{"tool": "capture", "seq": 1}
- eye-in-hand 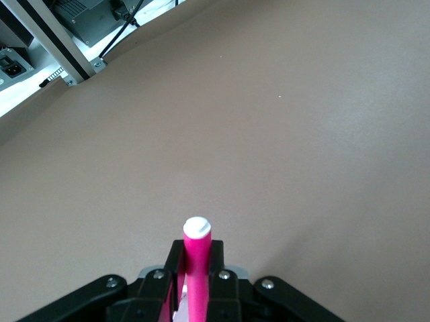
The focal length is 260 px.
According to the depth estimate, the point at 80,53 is 425 millimetres from the camera.
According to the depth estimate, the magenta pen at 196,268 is 145 millimetres from the camera.
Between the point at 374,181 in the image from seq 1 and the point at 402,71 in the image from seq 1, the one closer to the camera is the point at 374,181 in the image from seq 1.
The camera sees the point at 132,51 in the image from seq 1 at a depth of 491 millimetres.
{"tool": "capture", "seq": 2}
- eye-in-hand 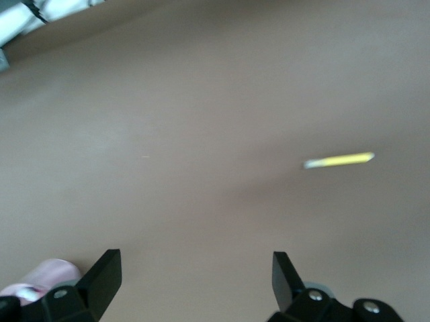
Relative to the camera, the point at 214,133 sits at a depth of 522 millimetres.
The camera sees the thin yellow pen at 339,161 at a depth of 525 millimetres.
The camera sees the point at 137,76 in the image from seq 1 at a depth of 461 millimetres.
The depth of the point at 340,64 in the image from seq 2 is 509 millimetres.
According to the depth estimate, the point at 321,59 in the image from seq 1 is 422 millimetres from the camera.
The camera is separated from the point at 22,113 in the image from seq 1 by 462 millimetres.
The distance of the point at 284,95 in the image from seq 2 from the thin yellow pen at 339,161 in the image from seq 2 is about 175 millimetres.
